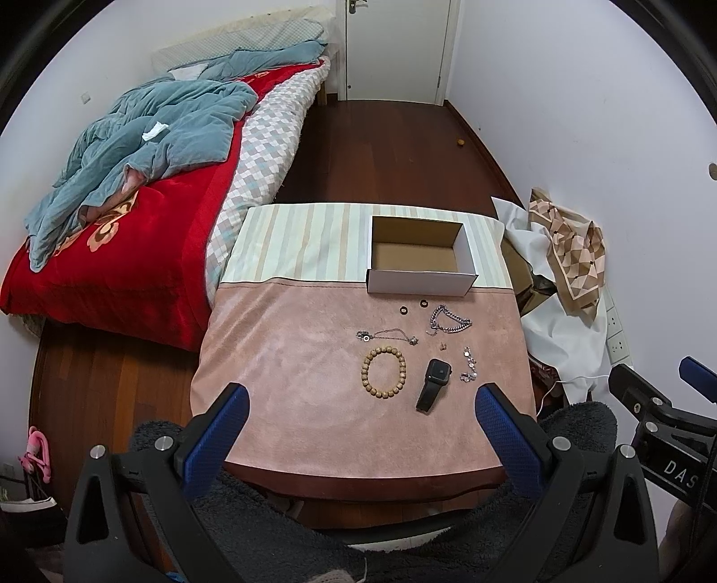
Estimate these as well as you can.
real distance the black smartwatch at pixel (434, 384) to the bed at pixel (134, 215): 78.7cm
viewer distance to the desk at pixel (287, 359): 42.0cm
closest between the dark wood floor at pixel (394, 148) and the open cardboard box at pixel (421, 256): the open cardboard box
